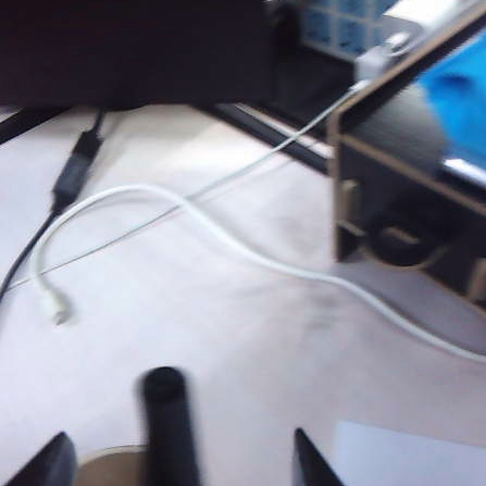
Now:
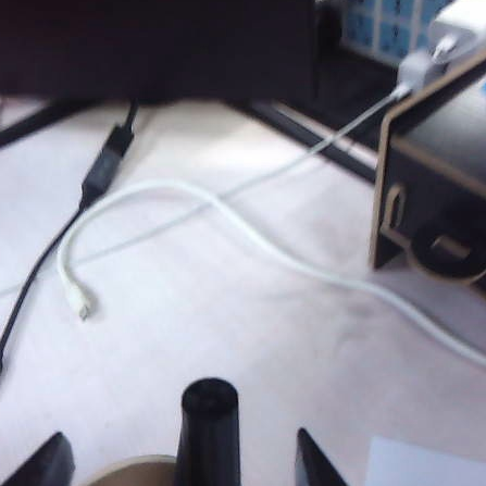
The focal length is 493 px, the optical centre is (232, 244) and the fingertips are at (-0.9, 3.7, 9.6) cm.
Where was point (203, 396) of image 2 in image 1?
[157, 383]
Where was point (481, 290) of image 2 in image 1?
[431, 276]
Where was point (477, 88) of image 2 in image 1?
[419, 80]
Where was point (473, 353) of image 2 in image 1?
[431, 337]
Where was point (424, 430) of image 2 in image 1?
[388, 412]
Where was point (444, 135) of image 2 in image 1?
[389, 127]
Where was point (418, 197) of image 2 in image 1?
[369, 189]
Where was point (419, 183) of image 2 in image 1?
[366, 175]
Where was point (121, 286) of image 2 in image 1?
[94, 290]
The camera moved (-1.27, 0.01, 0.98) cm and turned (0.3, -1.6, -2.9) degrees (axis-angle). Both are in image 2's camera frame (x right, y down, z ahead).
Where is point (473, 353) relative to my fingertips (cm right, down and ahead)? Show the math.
Match in image 1: (431, 337)
Lens distortion: small
With the camera's turn undone = (431, 337) rotated by (-0.3, 1.6, 2.9) degrees = (442, 351)
Disparity in x = 442 - 473 = -31 px
Pixels from centre = 442 - 232 = 210 px
Depth = (focal length × move right - pixels from centre × move ahead) / disparity = (493 × (-1.27) - 210 × 0.98) / (-31) = (-626.11 - 205.8) / (-31) = -831.91 / (-31) = 26.8 cm
Right of the camera = (x - centre x) × depth / focal length = (473 - 232) × 26.8 / 493 = 13.1 cm
Down from the camera = (y - centre y) × depth / focal length = (353 - 244) × 26.8 / 493 = 5.9 cm
Offset = (right, down, depth) - fingertips = (13.1, 5.9, 26.8) - (-0.9, 3.7, 9.6) = (14.0, 2.2, 17.2) cm
Between the fingers? no
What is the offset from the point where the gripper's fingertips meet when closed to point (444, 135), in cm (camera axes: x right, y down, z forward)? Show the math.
Match in image 1: (389, 127)
Lens distortion: small
With the camera's turn undone = (389, 127) rotated by (-0.3, 1.6, 2.9) degrees = (410, 137)
Disparity in x = 410 - 444 = -34 px
Pixels from centre = 410 - 232 = 178 px
Depth = (focal length × move right - pixels from centre × move ahead) / disparity = (493 × (-1.27) - 178 × 0.98) / (-34) = (-626.11 - 174.44) / (-34) = -800.55 / (-34) = 23.5 cm
Right of the camera = (x - centre x) × depth / focal length = (444 - 232) × 23.5 / 493 = 10.1 cm
Down from the camera = (y - centre y) × depth / focal length = (135 - 244) × 23.5 / 493 = -5.2 cm
Offset = (right, down, depth) - fingertips = (10.1, -5.2, 23.5) - (-0.9, 3.7, 9.6) = (11.0, -8.9, 13.9) cm
Between the fingers? no
